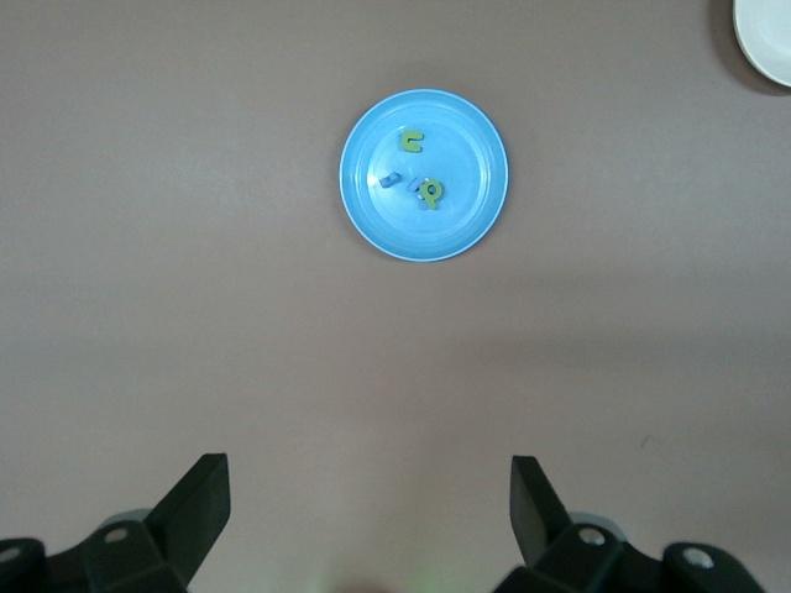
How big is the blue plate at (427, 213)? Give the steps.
Real size ≈ 20.0 cm
Opposite edges: (423, 89), (423, 261)
Size in pixels = 261 - 89 = 172 px
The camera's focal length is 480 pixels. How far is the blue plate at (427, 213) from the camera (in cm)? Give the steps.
Distance from the camera = focal length · real size / size in pixels = 480 · 20.0 / 172 = 55.8 cm
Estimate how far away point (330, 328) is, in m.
0.625
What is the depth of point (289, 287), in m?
0.618
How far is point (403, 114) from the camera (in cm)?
56.9
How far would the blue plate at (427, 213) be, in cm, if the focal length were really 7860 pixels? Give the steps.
Distance from the camera = focal length · real size / size in pixels = 7860 · 20.0 / 172 = 914.0 cm
